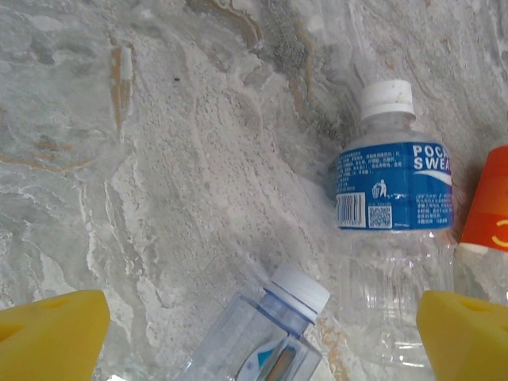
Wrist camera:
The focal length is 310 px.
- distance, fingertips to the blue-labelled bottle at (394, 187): 10.7 centimetres
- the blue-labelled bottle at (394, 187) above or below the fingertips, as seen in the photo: above
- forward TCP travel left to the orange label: 12.1 centimetres
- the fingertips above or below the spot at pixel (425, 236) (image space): below
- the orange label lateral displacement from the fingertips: 15.7 centimetres to the right
